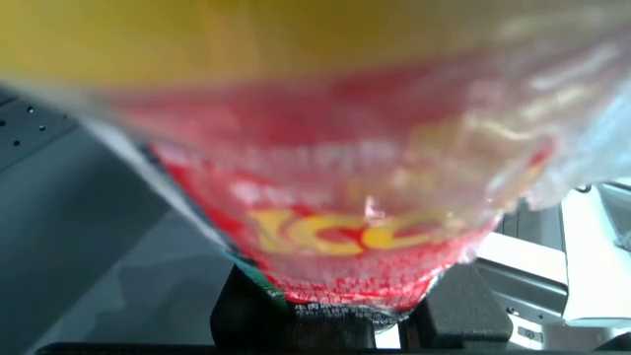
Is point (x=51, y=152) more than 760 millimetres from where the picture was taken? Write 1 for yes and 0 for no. 0
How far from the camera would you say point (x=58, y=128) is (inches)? 12.6 inches
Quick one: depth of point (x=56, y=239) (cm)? 26.4 centimetres
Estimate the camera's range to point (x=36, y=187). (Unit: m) 0.289 metres
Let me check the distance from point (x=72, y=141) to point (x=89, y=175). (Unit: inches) 1.8 inches
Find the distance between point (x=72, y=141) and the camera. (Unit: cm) 32.1 centimetres
